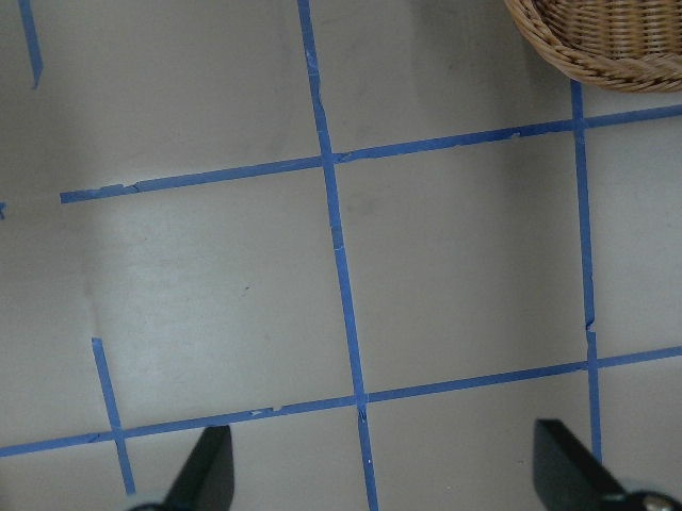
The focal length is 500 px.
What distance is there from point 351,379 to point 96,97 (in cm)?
35.4

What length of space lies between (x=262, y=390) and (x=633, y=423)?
0.383 metres

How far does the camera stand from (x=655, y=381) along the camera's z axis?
0.504 metres

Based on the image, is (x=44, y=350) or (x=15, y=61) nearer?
(x=15, y=61)

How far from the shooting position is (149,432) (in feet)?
1.628

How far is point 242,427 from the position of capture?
1.635ft

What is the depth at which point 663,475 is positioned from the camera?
0.521 metres

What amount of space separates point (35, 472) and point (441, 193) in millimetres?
493

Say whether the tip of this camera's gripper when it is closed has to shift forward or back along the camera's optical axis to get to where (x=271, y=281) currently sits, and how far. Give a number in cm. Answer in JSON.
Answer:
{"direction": "forward", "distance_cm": 31.4}

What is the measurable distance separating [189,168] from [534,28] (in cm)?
31.1

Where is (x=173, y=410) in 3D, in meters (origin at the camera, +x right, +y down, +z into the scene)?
(-0.169, 0.154, 0.493)

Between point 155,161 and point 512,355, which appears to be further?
point 512,355

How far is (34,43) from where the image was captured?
0.434 meters

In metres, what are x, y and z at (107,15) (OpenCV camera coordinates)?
(-0.207, -0.211, 0.432)

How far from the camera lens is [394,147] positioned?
0.457 m

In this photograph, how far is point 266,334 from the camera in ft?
1.584

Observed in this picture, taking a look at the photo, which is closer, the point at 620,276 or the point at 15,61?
the point at 15,61

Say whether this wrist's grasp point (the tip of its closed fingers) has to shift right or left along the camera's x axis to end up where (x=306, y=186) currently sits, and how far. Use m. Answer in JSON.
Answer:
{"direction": "left", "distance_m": 0.046}

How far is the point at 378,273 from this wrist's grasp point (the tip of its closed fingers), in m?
0.319

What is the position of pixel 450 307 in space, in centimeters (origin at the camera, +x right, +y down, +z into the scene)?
(10.4, 5.0, 48.4)

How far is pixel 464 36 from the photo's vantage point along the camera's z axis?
444 millimetres

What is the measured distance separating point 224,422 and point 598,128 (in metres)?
0.458

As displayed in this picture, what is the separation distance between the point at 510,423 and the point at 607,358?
11.7cm

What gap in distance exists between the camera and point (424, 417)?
50.2 centimetres

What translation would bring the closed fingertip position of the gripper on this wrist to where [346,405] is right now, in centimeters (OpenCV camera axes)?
(-0.8, 9.3, 33.7)
